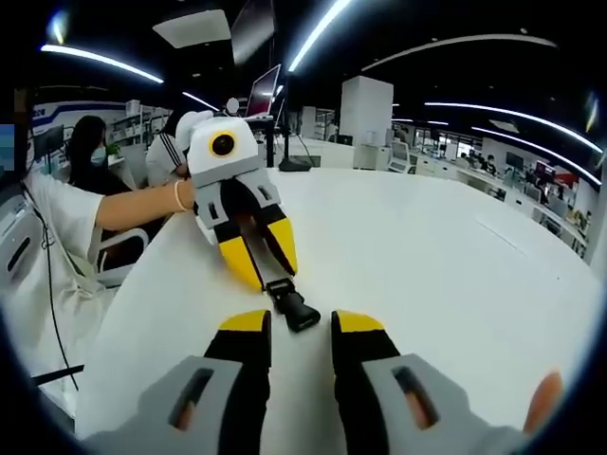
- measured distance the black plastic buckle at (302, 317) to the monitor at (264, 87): 960 mm
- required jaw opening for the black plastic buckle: 21 mm
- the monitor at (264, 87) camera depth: 752 mm
